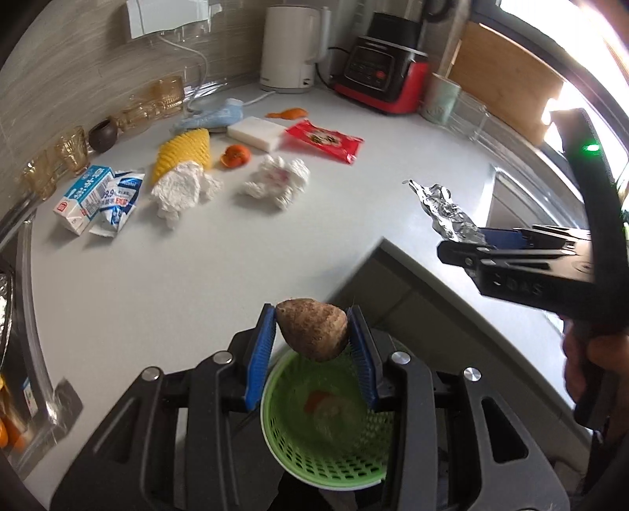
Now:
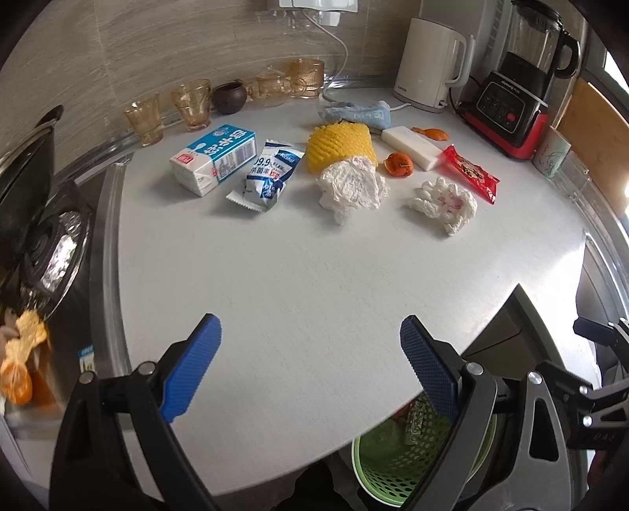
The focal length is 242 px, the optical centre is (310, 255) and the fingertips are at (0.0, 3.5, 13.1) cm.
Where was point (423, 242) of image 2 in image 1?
[253, 224]
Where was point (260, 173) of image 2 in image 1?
[107, 204]
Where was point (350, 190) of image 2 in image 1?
[175, 196]
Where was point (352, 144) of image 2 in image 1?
[184, 152]
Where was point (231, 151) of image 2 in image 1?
[92, 190]
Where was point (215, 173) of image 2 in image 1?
[84, 212]
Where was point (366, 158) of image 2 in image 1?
[190, 162]
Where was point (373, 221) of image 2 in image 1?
[205, 217]
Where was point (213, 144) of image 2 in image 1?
[80, 188]
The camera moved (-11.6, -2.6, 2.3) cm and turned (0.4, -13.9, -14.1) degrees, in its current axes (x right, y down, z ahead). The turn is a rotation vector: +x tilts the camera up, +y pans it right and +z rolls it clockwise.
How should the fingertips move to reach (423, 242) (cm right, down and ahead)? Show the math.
Match in image 1: (253, 224)
Lens distortion: too large to triangulate
Depth ~ 24.9 cm
Right of the camera ~ 12.7 cm
Down from the camera ~ -1.5 cm
Offset = (right, down, depth) - fingertips = (12.7, -1.5, 24.9) - (0.0, 3.5, 13.1) = (12.7, -5.0, 11.8) cm
Would closing now pinch that exact spot? no
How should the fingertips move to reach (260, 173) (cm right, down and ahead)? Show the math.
Match in image 1: (107, 204)
Lens distortion: too large to triangulate
Depth ~ 24.8 cm
Right of the camera ~ -5.4 cm
Down from the camera ~ -8.9 cm
Offset = (right, down, depth) - fingertips = (-5.4, -8.9, 24.8) - (0.0, 3.5, 13.1) = (-5.4, -12.4, 11.7) cm
Would closing now pinch that exact spot? no
